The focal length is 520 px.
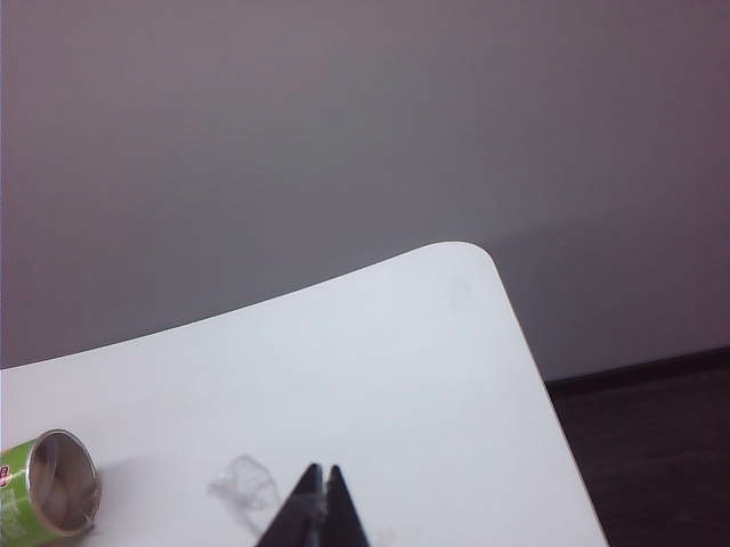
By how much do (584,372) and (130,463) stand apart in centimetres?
99.8

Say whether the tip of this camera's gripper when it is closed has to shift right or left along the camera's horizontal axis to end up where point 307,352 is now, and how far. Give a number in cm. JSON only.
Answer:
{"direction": "left", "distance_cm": 4.4}

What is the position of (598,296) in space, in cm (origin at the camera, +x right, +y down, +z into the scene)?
(43.1, 4.8, 99.0)

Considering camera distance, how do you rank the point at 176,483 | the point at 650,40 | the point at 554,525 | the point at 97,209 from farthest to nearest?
1. the point at 97,209
2. the point at 650,40
3. the point at 176,483
4. the point at 554,525

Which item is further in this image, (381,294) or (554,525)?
(381,294)

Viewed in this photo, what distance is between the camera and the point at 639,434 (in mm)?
1104

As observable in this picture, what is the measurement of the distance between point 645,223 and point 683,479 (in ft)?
1.718

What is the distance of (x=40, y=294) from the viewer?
0.904 meters

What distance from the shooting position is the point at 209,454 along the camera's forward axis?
0.373 metres

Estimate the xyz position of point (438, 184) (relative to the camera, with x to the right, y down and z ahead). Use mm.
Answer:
(105, -138, 812)

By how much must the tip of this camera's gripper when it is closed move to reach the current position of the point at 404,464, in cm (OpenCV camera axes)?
(2.9, 8.4, 23.0)

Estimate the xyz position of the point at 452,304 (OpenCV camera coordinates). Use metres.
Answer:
(0.067, 0.027, 0.428)

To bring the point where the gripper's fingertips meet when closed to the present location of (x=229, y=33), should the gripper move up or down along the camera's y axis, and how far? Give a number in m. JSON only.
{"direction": "up", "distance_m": 0.339}

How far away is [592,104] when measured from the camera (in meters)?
0.743

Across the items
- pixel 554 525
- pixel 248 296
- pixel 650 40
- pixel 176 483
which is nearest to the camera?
pixel 554 525

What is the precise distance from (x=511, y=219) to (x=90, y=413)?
2.178ft

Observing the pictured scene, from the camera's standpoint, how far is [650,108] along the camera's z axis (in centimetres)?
74.9

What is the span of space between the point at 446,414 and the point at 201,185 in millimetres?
587

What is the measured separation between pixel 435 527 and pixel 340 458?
0.077 m

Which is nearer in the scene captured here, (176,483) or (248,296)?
(176,483)

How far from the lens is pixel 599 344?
1.087 m

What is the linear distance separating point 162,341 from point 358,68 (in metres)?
0.433

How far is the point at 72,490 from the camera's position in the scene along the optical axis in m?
0.356

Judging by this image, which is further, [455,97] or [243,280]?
[243,280]

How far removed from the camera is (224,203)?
814 mm

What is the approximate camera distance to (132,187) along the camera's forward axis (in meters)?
0.788

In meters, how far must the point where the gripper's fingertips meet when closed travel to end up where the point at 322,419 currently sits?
0.284
